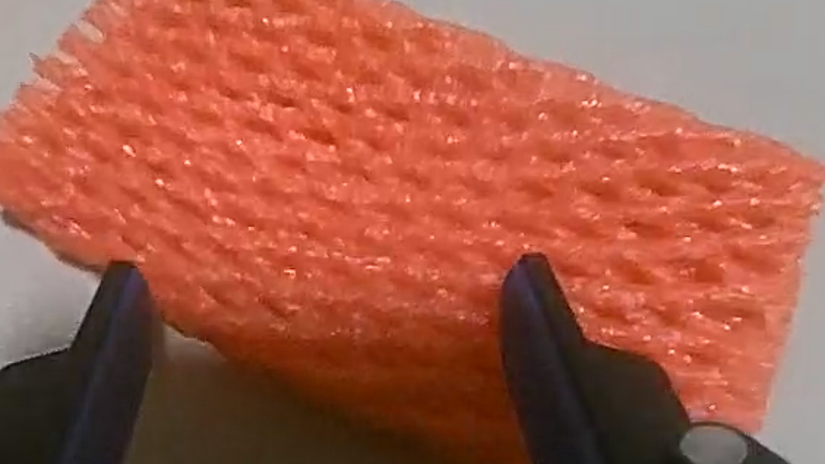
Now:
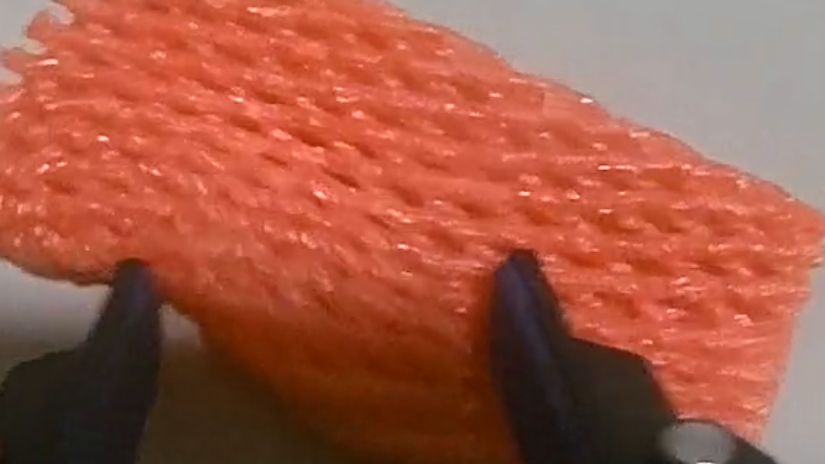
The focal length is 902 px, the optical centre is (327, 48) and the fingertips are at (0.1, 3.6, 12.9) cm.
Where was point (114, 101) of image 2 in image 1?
[139, 110]
